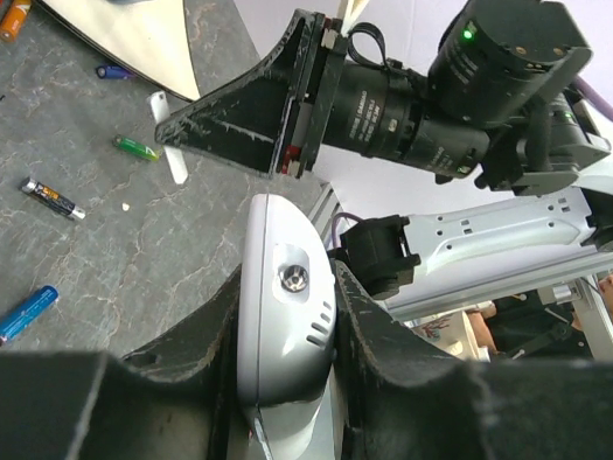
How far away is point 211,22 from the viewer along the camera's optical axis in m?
0.61

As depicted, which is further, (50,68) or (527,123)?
(50,68)

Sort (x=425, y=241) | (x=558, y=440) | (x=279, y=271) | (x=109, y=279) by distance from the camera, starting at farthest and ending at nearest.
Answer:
(x=425, y=241) → (x=109, y=279) → (x=279, y=271) → (x=558, y=440)

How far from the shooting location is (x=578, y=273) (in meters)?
0.80

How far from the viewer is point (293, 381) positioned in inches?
3.30

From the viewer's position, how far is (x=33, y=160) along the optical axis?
28.9 centimetres

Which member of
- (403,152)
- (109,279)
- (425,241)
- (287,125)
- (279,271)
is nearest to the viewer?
(279,271)

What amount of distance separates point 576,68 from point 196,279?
0.32 meters

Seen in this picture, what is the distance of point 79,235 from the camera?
0.31 m

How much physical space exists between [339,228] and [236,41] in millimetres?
356

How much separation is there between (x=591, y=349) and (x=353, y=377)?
3.852 ft

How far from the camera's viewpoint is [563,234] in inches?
19.08

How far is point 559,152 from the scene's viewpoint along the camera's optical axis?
296mm

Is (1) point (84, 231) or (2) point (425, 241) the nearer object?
(1) point (84, 231)

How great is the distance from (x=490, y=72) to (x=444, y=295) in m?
0.71

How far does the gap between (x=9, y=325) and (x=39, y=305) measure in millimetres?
19

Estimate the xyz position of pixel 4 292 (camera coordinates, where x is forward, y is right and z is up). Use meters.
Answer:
(0.247, -0.166, -0.034)

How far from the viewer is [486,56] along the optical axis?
0.22 meters

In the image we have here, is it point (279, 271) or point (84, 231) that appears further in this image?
point (84, 231)

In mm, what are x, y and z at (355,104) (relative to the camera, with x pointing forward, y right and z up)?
(272, 29, 75)

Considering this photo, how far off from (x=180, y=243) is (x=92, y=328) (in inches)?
4.85

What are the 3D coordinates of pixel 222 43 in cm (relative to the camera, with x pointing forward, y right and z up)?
(62.1, -11.7, 25.8)

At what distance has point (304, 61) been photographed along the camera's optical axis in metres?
0.25
